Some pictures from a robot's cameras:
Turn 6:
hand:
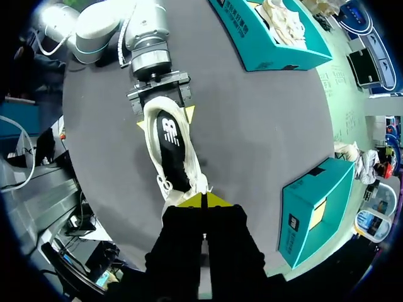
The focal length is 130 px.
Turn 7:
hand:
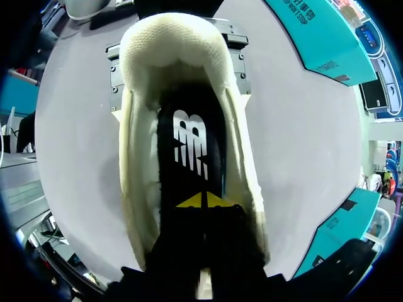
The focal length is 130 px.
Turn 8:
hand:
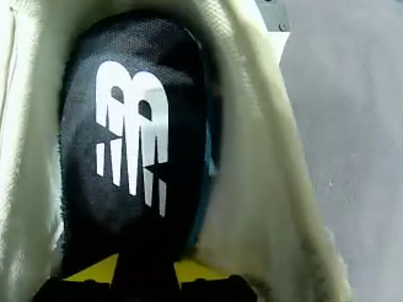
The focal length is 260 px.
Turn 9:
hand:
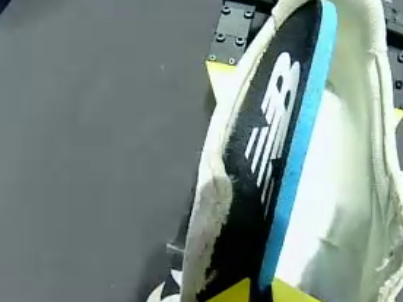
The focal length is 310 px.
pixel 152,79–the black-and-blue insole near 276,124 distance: 15.5 centimeters
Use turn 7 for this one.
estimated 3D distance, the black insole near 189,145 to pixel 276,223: 19.5 centimeters
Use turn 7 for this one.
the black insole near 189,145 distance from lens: 11.0 centimeters
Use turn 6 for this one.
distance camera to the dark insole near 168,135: 26.7 centimeters
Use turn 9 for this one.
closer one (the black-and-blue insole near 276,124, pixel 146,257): the black-and-blue insole near 276,124
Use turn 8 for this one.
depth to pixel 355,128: 14.3 centimeters
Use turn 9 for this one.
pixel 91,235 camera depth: 19.2 centimeters
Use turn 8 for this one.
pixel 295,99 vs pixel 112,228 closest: pixel 112,228
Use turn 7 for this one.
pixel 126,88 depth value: 6.1 centimeters
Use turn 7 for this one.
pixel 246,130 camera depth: 6.7 centimeters
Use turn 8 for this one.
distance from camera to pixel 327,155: 14.1 centimeters
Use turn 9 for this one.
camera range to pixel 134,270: 18.0 centimeters
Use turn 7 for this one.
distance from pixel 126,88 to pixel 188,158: 7.2 centimeters
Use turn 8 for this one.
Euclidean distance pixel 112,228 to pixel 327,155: 12.2 centimeters
